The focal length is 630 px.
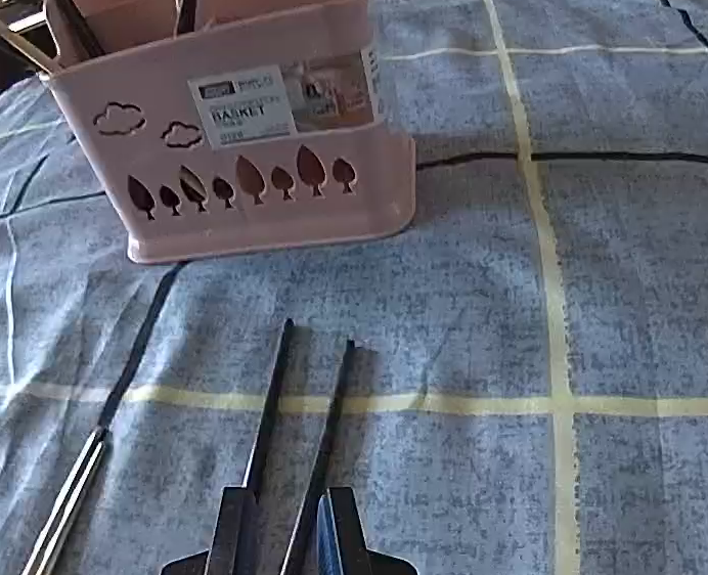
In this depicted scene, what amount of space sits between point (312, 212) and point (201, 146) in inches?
2.28

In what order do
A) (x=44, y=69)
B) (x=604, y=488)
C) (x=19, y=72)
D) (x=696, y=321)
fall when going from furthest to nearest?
(x=19, y=72), (x=44, y=69), (x=696, y=321), (x=604, y=488)

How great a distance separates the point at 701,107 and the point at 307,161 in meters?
0.237

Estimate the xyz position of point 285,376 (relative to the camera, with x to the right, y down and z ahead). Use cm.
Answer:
(-2.5, 3.2, 22.9)

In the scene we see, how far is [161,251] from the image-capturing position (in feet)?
0.996

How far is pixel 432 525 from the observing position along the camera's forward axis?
17.3 centimetres

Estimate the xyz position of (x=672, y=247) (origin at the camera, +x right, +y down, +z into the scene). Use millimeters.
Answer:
(133, -19, 238)

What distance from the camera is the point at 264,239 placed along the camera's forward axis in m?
0.294

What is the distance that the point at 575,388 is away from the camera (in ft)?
0.652

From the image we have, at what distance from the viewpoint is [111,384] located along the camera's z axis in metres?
0.244

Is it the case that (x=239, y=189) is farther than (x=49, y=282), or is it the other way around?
(x=49, y=282)

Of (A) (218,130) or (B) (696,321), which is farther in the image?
(A) (218,130)

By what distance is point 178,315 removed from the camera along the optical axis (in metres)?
0.262

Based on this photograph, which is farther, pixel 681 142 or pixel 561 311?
pixel 681 142

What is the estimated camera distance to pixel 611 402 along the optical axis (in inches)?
7.55

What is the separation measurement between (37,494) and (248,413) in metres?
0.088

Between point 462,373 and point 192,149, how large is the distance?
149mm

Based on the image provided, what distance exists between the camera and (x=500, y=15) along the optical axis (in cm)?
46.9

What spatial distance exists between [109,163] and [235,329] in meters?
0.102

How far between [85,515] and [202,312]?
100mm

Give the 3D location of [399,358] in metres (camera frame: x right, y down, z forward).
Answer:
(0.016, 0.025, 0.225)

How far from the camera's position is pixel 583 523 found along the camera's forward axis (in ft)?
0.535

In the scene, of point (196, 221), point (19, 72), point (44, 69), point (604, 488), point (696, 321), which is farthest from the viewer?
point (19, 72)
